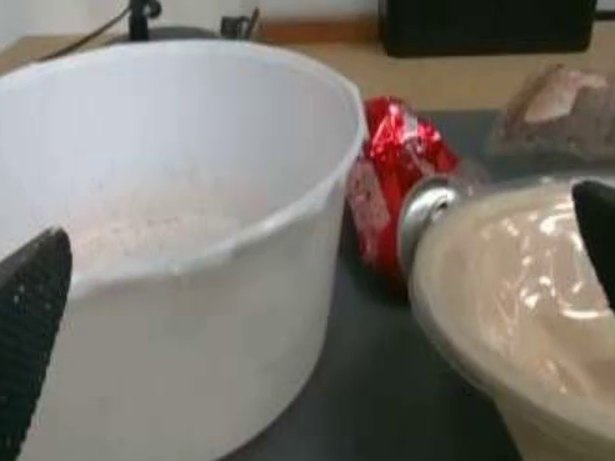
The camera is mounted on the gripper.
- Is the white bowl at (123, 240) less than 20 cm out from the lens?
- Nope
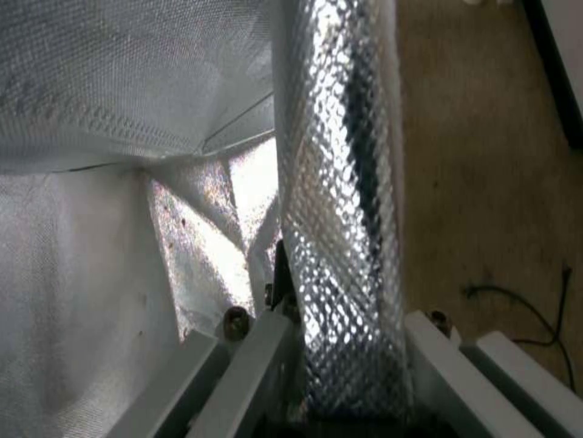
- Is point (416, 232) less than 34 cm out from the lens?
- Nope
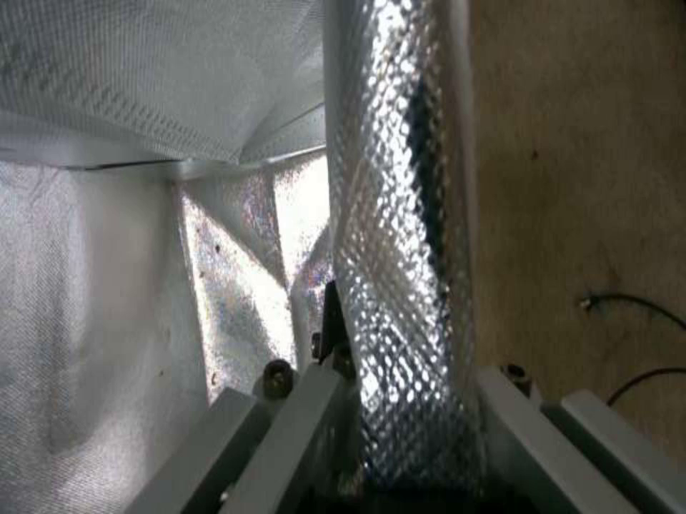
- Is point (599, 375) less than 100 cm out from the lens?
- Yep
